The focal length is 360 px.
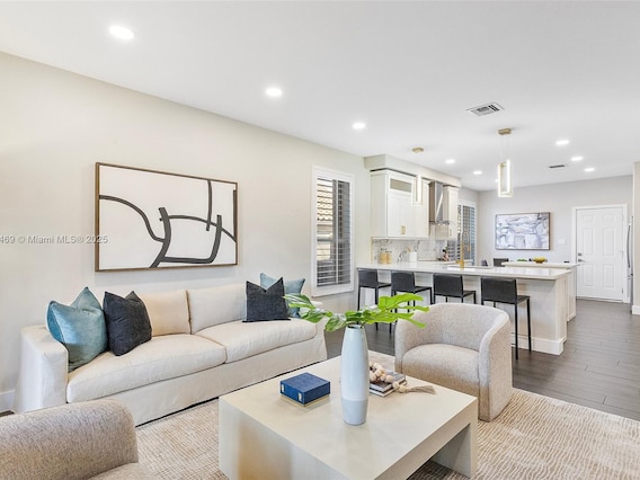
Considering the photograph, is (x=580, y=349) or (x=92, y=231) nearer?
(x=92, y=231)

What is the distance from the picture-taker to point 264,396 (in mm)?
2062

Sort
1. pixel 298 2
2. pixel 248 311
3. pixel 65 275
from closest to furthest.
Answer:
pixel 298 2, pixel 65 275, pixel 248 311

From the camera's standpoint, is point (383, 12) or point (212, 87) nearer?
point (383, 12)

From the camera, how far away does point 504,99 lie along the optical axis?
11.7 ft

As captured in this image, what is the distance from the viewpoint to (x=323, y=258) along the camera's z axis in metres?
5.33

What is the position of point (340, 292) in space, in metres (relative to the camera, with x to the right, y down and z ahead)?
(0.32, 0.81, 5.58)

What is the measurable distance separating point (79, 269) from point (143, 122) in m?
1.48

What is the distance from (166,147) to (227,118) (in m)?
0.82

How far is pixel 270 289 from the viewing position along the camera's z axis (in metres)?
3.73

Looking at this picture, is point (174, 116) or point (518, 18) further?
point (174, 116)

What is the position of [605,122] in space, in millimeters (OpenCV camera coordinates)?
(3355, -1382, 4217)

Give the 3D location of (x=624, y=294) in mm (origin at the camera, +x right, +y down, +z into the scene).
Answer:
(6356, 1139, 7484)

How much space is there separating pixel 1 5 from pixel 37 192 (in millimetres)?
1284

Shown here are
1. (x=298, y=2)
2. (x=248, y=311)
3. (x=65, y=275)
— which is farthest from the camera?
(x=248, y=311)

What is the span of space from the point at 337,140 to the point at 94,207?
10.1 ft

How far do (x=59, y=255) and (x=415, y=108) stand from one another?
3617 mm

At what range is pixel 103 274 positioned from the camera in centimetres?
322

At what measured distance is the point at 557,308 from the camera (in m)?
4.11

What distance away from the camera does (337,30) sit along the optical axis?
2.46 metres

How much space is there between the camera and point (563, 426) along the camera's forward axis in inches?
98.1

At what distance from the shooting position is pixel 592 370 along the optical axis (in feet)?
11.6

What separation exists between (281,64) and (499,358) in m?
2.82
